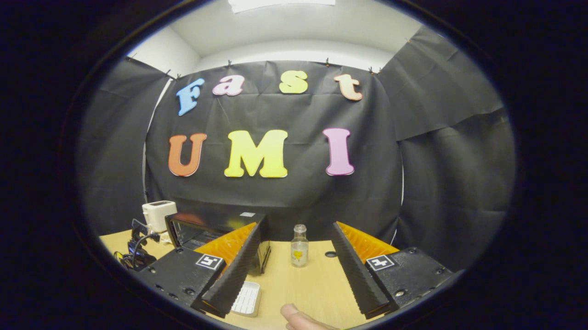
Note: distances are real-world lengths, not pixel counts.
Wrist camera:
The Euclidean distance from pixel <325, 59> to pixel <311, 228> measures 148 cm.
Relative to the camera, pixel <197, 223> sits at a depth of 37 cm.
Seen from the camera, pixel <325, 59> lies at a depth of 93 cm.
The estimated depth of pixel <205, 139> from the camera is 77 cm.
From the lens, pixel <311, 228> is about 74 cm away.
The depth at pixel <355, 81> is 87 cm.
